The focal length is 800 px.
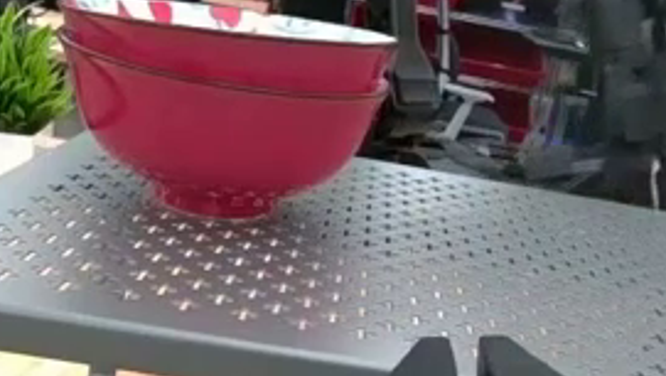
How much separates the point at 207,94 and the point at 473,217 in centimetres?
14.6

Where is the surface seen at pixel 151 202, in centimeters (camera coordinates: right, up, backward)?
(-6.4, -0.6, -29.1)

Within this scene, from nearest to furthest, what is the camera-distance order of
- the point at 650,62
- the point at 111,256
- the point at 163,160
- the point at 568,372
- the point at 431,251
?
the point at 568,372 → the point at 111,256 → the point at 163,160 → the point at 431,251 → the point at 650,62

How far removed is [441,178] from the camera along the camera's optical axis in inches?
15.85

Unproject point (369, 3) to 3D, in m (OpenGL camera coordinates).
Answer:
(0.036, 0.168, -0.742)

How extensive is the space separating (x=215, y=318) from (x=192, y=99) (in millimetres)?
70

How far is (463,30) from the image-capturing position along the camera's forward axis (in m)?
3.708

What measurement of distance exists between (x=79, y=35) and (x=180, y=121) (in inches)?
1.75

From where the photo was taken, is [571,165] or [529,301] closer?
[529,301]

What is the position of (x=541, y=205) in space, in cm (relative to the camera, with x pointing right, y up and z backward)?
(10.2, -0.9, -38.2)

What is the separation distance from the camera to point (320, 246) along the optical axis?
27.7 centimetres

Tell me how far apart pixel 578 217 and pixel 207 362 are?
0.760ft

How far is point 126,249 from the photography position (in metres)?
0.247

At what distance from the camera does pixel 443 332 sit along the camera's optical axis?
0.736 ft

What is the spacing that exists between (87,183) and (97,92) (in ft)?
0.169

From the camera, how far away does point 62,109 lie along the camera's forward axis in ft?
2.310

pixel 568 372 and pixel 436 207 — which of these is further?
pixel 436 207

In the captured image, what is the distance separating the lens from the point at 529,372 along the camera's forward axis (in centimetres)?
8.9

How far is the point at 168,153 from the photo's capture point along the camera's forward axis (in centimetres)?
26.1

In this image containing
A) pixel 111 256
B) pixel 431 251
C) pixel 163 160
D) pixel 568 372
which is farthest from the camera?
pixel 431 251

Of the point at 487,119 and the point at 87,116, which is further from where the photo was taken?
the point at 487,119

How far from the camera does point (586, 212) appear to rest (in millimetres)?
385

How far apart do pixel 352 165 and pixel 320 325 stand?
18.5 cm
